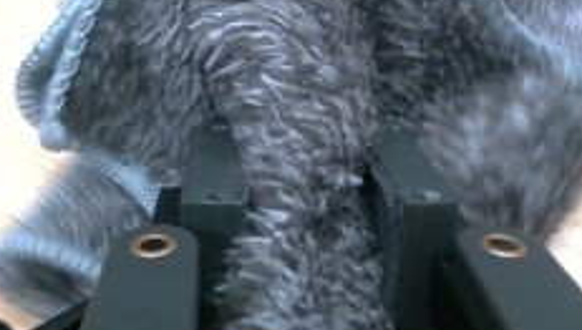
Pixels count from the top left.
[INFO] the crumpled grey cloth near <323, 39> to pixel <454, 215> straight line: 3.4 cm.
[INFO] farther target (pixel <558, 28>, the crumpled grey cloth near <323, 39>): Pixel <558, 28>.
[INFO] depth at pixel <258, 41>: 8.6 cm.
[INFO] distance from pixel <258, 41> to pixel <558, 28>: 7.1 cm.
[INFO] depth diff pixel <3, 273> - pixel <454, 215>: 2.3 cm.
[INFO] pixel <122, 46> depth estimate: 9.2 cm.
